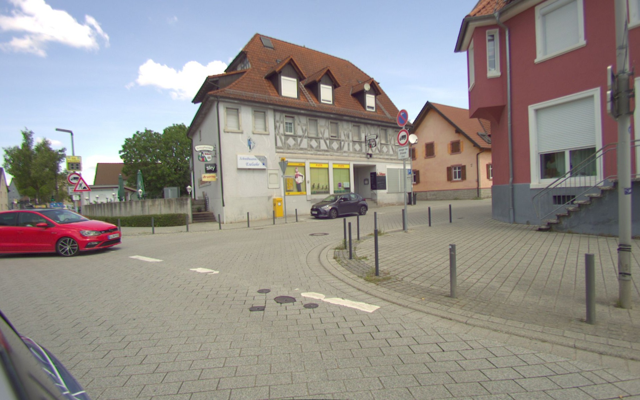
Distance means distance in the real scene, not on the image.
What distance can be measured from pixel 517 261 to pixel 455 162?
30.3 meters

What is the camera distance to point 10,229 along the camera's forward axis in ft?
30.8

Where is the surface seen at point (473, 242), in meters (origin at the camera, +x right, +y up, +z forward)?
(4.20, -1.14, 8.84)

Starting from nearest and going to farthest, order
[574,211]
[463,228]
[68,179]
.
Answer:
[574,211] < [463,228] < [68,179]

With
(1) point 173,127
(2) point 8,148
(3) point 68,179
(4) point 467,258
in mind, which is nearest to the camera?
(4) point 467,258

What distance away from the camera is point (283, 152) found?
22525 millimetres

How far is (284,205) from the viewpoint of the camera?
60.6 feet

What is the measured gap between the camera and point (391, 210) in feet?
81.1

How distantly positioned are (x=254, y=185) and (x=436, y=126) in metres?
23.7

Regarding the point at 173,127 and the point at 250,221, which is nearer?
the point at 250,221

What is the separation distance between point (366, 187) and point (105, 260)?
73.7ft

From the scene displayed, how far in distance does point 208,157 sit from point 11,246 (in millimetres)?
11633

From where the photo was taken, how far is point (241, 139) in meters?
20.6

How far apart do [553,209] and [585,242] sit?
3281mm

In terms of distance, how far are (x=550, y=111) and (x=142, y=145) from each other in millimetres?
64989

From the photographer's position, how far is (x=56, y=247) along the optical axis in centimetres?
929

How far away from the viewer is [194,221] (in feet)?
69.5

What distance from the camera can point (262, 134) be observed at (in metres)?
21.5

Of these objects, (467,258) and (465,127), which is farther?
(465,127)

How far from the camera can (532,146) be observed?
37.9ft

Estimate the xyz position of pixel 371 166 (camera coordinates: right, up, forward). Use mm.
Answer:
(4663, 2629, 27447)

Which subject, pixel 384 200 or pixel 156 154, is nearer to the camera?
pixel 384 200

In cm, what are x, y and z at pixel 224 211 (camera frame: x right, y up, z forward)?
(-538, -76, 1988)
